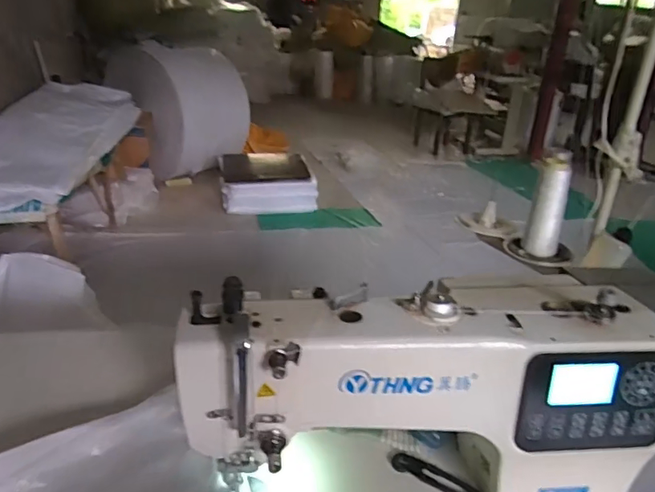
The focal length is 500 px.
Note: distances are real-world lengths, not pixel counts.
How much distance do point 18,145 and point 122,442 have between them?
2.091m

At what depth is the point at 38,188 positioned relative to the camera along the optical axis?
6.332ft

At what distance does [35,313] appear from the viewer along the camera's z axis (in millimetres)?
1215

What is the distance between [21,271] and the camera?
125.0 cm

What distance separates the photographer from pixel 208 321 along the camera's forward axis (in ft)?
1.432

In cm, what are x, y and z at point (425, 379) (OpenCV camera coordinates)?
(8.7, 11.9, 44.0)

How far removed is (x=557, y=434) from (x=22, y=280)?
4.131ft

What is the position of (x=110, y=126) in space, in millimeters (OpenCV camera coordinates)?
(-1129, -620, 2582)

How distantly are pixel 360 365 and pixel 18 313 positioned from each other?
1.135 metres

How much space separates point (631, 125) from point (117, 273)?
8.551ft

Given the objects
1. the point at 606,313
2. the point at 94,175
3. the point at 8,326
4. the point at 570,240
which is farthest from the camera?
the point at 94,175

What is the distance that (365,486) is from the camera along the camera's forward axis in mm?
560

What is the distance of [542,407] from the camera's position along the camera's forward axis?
0.457 m

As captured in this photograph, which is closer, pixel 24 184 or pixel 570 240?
pixel 570 240

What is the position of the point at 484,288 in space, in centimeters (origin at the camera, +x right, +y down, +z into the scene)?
(16.8, 4.5, 53.0)

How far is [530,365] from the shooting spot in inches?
17.41

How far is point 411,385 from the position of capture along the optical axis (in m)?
0.439

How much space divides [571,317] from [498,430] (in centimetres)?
12.8

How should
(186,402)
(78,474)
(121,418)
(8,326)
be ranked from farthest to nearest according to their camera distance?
(8,326)
(121,418)
(78,474)
(186,402)

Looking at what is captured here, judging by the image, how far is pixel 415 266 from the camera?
2732 millimetres

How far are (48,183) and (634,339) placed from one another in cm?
205.7

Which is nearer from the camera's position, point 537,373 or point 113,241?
point 537,373

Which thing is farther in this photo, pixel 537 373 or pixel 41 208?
pixel 41 208
